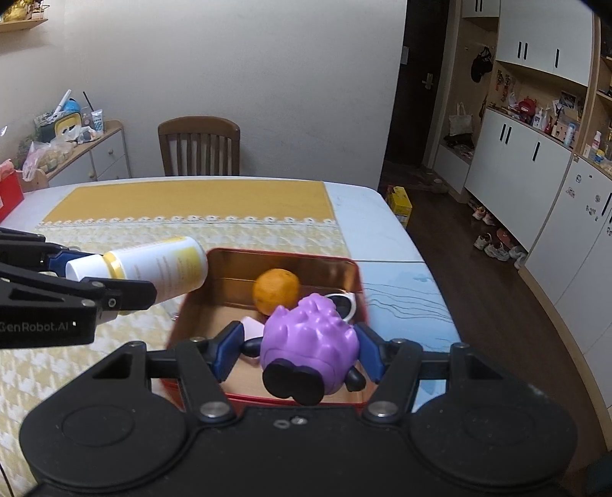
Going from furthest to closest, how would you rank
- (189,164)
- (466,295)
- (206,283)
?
1. (466,295)
2. (189,164)
3. (206,283)

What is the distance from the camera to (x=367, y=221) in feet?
1.725

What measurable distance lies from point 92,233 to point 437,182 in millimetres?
2804

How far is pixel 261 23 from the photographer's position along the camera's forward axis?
863 millimetres

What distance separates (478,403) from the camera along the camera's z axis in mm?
52

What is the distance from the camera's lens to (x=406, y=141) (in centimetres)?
275.7

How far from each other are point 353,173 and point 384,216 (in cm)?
88.2

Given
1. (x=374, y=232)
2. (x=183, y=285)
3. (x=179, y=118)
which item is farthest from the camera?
(x=179, y=118)

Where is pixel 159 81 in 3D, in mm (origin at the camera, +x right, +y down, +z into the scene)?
(-627, -800, 970)

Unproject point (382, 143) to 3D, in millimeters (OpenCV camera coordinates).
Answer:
(397, -569, 1254)

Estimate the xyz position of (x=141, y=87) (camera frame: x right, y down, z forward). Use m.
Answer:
(-0.721, -0.788, 0.968)

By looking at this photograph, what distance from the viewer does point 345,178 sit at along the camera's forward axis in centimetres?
136.6

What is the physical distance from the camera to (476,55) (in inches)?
75.36

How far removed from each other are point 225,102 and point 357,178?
0.738 metres

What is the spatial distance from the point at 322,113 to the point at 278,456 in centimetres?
131.2

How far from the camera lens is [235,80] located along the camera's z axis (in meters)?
1.021

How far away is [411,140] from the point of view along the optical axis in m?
2.749

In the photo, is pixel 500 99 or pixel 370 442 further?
pixel 500 99

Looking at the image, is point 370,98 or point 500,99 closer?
point 370,98

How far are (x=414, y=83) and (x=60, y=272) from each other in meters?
3.156

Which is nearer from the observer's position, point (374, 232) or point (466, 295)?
point (374, 232)

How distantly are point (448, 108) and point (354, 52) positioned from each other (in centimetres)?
201.3

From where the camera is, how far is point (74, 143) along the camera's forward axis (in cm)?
82.1
